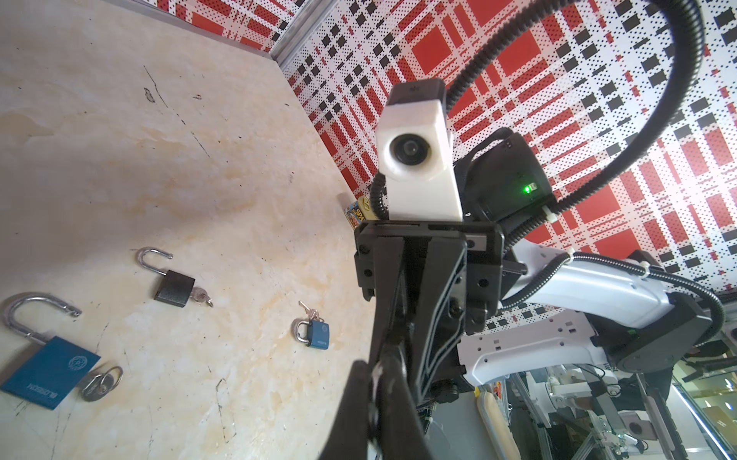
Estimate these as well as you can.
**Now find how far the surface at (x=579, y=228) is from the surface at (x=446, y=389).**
about 47.7 centimeters

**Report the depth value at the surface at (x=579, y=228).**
about 59.9 centimeters

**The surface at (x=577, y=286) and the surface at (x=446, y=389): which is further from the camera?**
the surface at (x=446, y=389)

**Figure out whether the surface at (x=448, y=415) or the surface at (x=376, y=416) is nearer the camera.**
the surface at (x=376, y=416)

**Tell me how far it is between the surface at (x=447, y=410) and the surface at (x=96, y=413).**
about 62.3 centimeters

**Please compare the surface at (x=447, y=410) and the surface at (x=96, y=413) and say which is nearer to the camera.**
the surface at (x=96, y=413)

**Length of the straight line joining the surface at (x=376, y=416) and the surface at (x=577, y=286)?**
about 30.6 centimeters

